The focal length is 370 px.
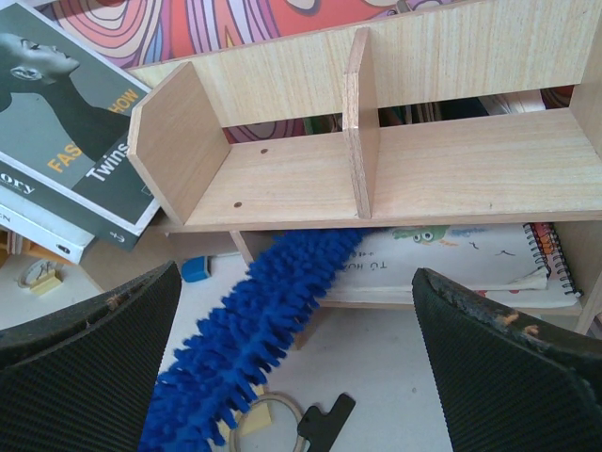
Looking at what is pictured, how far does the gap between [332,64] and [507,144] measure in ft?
0.597

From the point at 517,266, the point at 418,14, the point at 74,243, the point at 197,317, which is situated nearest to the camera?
the point at 418,14

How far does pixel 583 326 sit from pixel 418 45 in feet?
0.987

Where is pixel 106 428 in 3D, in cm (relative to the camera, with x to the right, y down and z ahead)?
(-4.9, 5.1, 9.4)

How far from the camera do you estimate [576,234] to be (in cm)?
34.8

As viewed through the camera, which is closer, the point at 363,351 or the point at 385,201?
the point at 385,201

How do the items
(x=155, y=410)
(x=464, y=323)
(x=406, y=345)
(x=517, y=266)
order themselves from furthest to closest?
(x=406, y=345) > (x=517, y=266) > (x=155, y=410) > (x=464, y=323)

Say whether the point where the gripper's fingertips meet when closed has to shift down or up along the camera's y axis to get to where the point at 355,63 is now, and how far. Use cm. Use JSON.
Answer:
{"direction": "up", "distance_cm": 14.3}

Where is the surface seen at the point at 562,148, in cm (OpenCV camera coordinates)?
(22.8, -7.1, 32.1)

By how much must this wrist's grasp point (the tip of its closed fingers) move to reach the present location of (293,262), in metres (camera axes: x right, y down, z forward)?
(-0.005, 0.015, 0.223)

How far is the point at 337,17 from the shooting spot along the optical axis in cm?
63.9

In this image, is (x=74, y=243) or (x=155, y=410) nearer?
(x=155, y=410)

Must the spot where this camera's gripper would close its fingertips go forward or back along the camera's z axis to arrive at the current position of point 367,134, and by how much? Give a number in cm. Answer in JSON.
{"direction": "forward", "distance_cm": 15.2}

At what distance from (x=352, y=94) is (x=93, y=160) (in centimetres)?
24.5

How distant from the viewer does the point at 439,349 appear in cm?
12.2

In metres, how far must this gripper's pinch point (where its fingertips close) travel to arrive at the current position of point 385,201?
0.197

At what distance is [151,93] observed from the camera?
345 mm

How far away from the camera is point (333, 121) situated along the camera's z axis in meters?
0.614

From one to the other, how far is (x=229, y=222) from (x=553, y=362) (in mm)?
316

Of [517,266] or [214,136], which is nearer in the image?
[517,266]

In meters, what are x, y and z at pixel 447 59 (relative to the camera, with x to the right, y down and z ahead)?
(0.135, -0.156, 0.339)

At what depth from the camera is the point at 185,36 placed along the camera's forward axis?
66.0 centimetres

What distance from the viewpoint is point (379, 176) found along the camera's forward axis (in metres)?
0.353

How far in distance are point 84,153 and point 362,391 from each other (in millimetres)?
407

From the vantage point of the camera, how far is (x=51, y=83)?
0.355 meters

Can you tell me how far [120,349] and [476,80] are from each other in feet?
1.210

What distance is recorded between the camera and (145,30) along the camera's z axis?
0.654 m
